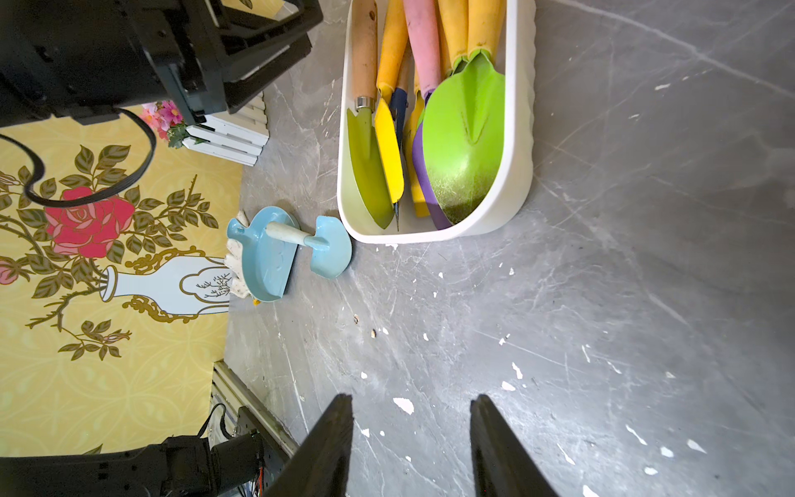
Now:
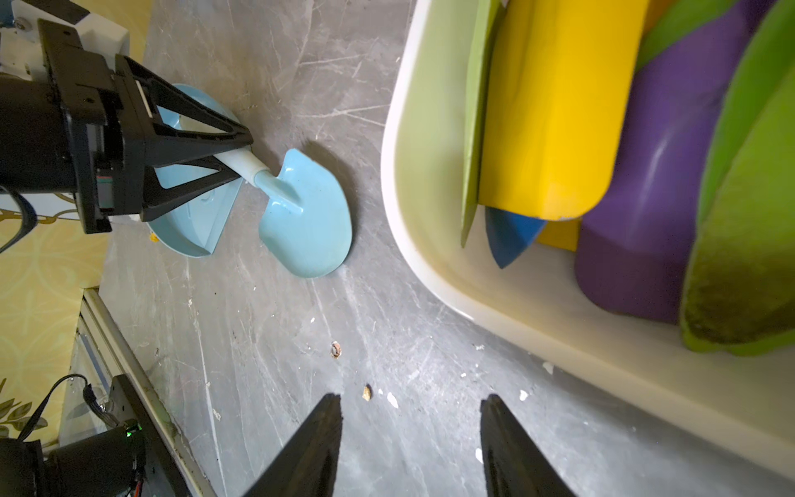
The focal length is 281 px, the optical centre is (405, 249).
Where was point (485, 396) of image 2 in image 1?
[420, 304]
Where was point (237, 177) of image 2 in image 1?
[294, 246]
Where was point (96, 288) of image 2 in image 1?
[221, 360]
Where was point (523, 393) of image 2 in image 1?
[434, 293]
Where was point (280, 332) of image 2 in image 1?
[328, 325]
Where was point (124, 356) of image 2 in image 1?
[243, 395]
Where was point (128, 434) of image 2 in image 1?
[252, 436]
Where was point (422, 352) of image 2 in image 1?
[393, 297]
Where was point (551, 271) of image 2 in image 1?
[428, 227]
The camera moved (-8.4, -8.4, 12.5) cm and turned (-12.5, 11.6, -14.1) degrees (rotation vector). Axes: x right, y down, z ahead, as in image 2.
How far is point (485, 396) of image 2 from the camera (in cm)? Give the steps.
In image 1: (420, 304)
Lens distortion: small, but non-square pixels can throw off triangulation
Estimated depth ≈ 14.2 cm
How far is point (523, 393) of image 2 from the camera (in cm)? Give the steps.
In image 1: (434, 293)
Lens distortion: small, but non-square pixels can throw off triangulation
Estimated depth ≈ 13.4 cm
